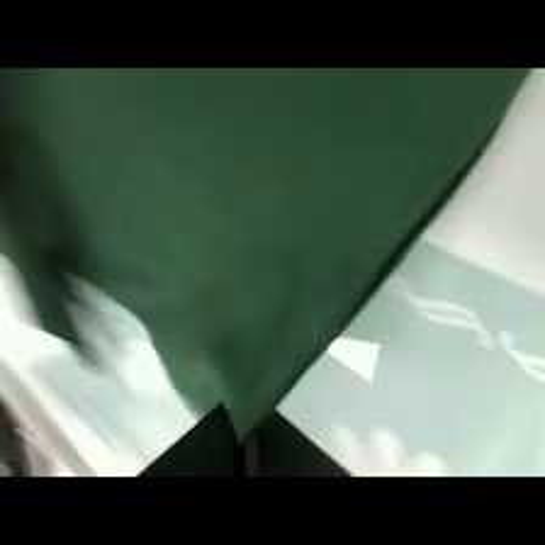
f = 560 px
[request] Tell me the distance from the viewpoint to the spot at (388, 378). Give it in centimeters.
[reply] 19.3 cm
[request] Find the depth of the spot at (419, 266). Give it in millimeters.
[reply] 170 mm
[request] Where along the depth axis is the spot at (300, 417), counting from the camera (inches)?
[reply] 9.3 in
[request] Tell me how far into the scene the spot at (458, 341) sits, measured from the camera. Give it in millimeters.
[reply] 168 mm
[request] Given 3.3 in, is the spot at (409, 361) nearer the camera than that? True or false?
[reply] false
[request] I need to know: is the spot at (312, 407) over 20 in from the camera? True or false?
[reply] false
